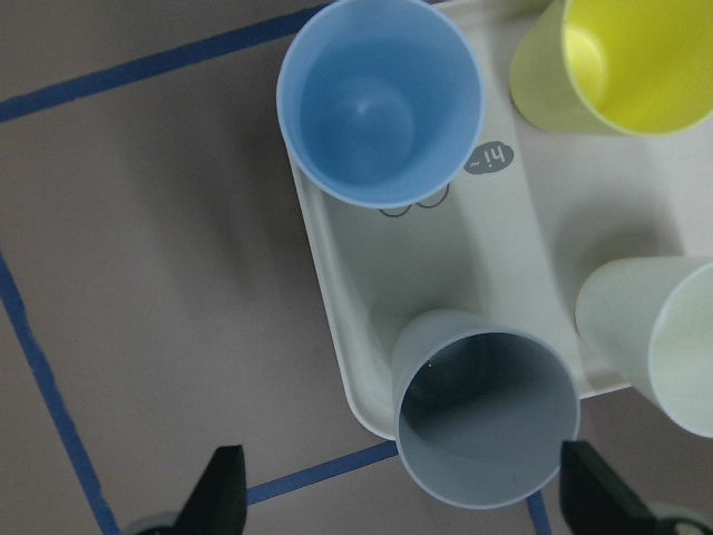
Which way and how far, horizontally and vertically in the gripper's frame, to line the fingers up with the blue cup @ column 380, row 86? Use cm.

Move 0.3 cm left and 13.6 cm up.

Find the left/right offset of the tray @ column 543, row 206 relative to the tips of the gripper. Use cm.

That's 8.8 cm right.

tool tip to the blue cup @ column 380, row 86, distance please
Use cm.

17.6 cm away.

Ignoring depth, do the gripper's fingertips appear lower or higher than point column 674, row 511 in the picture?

The gripper's fingertips are higher in the picture.

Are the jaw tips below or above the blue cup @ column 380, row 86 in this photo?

In the photo, the jaw tips are below the blue cup @ column 380, row 86.

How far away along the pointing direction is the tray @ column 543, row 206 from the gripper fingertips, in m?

Around 0.135 m forward.

